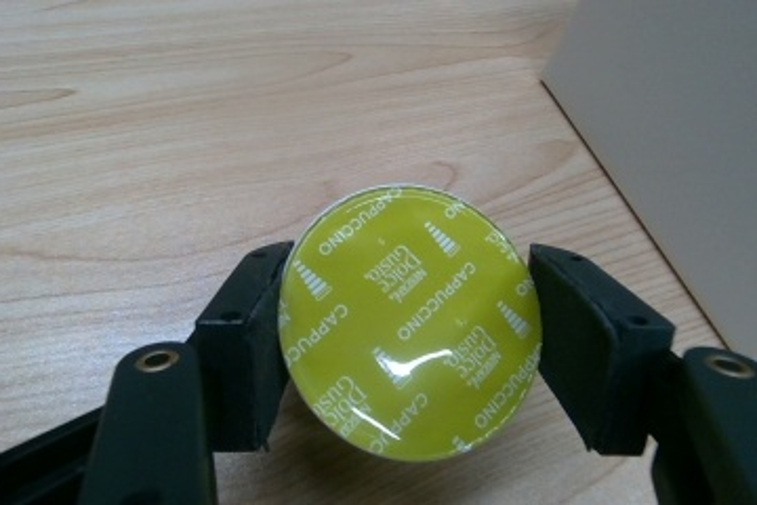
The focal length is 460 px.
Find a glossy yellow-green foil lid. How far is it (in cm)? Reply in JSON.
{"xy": [411, 331], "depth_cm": 7.5}
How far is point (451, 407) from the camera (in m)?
0.073
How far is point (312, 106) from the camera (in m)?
0.162
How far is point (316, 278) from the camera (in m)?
0.075
